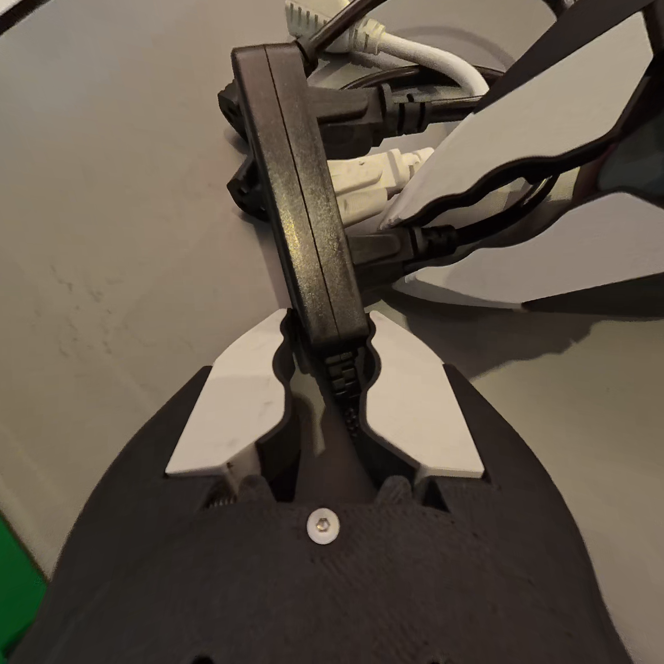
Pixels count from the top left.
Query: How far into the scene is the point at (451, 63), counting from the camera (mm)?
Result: Maybe 159 mm.
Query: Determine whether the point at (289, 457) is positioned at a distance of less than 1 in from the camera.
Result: No
